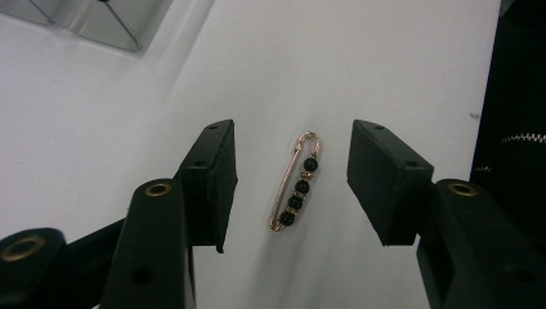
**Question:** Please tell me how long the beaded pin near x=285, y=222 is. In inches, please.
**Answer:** 2.2 inches.

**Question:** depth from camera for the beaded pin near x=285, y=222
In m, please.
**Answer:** 0.140 metres.

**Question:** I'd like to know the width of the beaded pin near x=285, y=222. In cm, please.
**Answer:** 1.5 centimetres.

